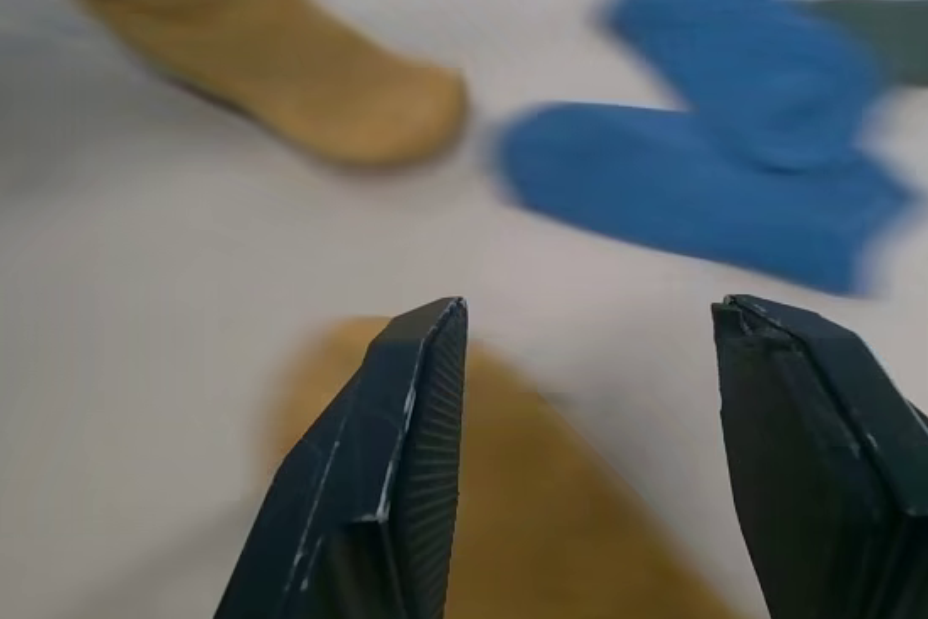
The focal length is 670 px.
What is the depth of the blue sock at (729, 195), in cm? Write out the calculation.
Physical span ~ 14.0 cm
Endpoints: (505, 138), (875, 232)
Span in the image = sqrt((875 - 505)**2 + (232 - 138)**2) = 382 px
Depth = focal length * physical span / span in the image = 670 * 14.0 / 382 = 24.6 cm
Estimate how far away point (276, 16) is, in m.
0.27
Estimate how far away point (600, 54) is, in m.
0.32
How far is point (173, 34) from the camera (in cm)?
26.0
